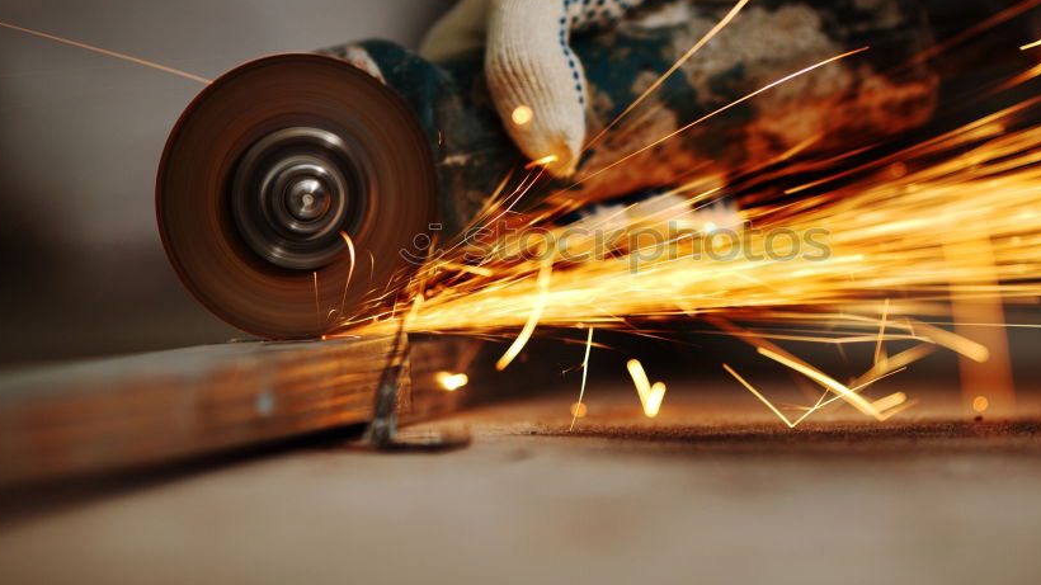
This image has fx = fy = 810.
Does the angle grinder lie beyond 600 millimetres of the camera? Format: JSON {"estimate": false}
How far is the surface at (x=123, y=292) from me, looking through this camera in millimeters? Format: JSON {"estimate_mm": 471}
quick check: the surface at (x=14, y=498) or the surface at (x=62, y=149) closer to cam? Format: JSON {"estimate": "surface at (x=14, y=498)"}
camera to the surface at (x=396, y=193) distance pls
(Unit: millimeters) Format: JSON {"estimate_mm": 316}
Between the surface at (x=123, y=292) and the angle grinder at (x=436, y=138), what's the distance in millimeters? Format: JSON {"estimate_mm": 263}
